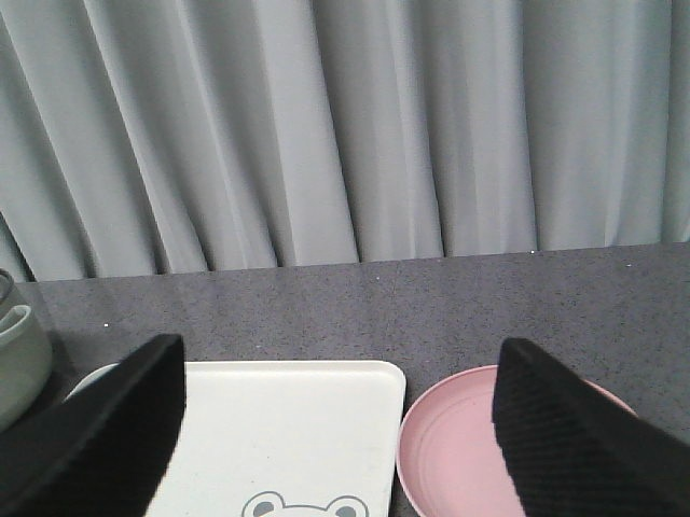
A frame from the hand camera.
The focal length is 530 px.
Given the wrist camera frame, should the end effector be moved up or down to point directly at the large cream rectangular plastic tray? Down
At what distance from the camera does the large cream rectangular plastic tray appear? 510 millimetres
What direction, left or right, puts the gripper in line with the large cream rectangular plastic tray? Left
